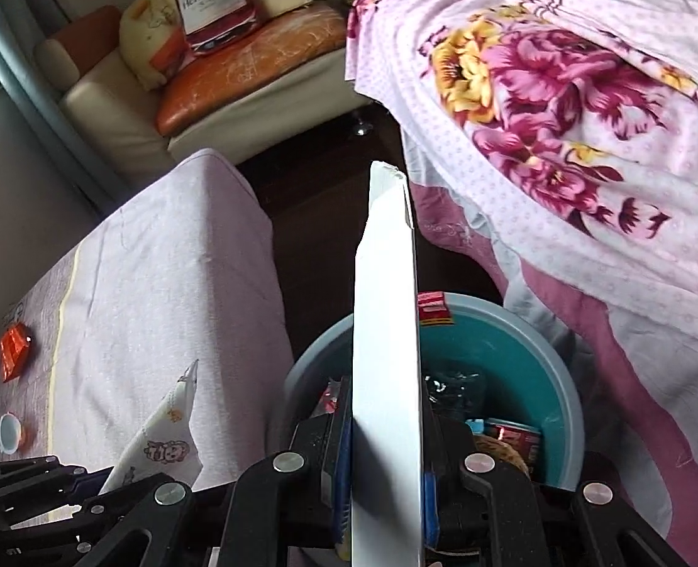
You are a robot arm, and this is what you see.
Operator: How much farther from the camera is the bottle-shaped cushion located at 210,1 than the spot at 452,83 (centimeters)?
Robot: 69.9
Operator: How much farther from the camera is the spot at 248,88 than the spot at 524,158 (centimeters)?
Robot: 72.1
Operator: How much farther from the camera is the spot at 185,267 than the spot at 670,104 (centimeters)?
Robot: 18.8
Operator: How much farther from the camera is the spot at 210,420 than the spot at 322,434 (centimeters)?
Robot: 15.3
